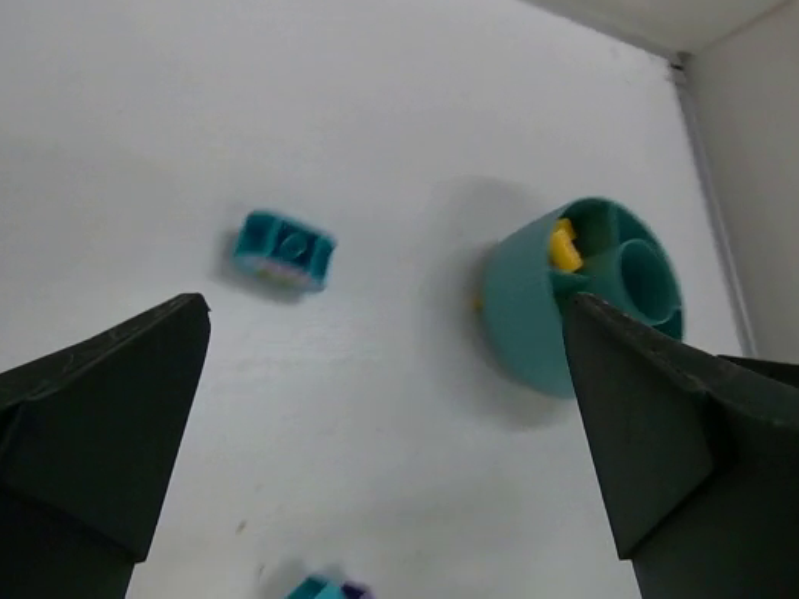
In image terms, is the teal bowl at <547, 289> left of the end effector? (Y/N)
N
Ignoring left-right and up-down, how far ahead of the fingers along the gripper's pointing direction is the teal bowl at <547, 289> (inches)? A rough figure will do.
6 in
